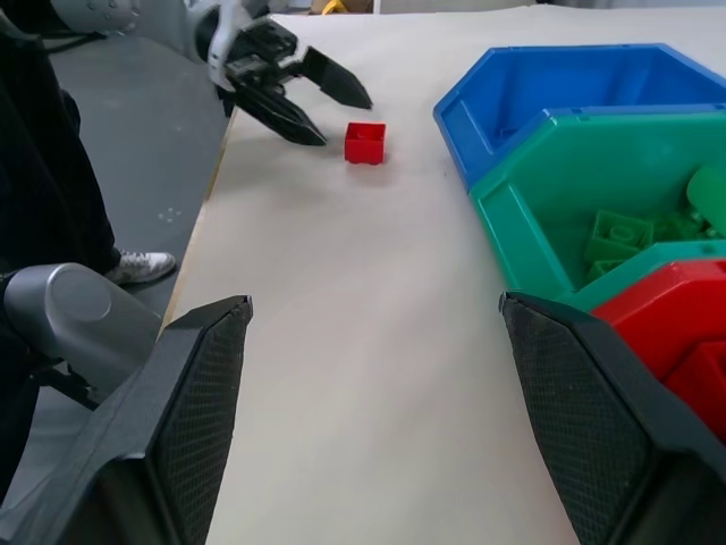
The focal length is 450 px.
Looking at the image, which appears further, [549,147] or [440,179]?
[440,179]

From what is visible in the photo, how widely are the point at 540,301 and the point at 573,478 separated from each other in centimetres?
3.5

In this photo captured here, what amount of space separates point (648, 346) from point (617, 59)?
27.5cm

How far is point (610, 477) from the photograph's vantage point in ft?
0.205

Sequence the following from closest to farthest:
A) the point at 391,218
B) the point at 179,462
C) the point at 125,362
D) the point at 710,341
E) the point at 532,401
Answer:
1. the point at 179,462
2. the point at 532,401
3. the point at 710,341
4. the point at 391,218
5. the point at 125,362

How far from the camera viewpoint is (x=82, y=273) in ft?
1.330

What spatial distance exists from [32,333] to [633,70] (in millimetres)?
539

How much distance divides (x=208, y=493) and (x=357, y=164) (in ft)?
1.086

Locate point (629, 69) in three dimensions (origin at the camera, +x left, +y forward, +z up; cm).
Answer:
(-22.1, 35.8, 16.3)

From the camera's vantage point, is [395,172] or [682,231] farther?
[395,172]

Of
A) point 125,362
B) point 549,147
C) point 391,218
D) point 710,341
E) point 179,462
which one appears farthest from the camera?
point 125,362

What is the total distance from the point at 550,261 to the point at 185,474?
0.200 meters

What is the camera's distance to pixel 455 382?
0.732ft

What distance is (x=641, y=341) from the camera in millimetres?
183

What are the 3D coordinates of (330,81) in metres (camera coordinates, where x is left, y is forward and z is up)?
(0.023, 0.406, 0.173)

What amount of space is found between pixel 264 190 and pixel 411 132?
0.153 m

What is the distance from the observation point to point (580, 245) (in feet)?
0.924

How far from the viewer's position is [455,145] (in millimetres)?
342

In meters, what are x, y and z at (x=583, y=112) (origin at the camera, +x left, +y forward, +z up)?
(-0.131, 0.256, 0.091)

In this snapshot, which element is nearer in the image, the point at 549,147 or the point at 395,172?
the point at 549,147

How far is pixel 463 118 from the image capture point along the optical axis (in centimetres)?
34.4

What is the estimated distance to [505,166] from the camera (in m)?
0.269

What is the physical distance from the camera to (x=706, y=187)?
0.267 metres
